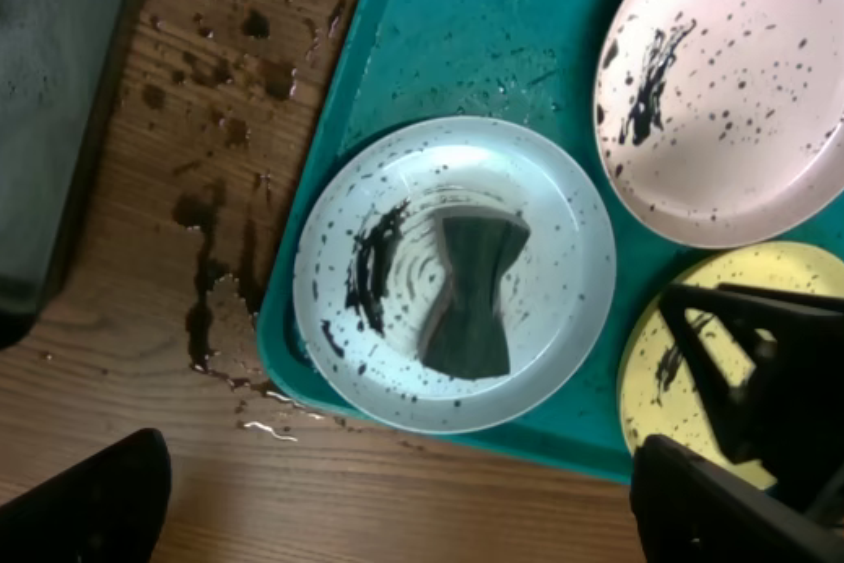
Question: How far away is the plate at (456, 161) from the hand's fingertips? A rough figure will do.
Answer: About 0.22 meters.

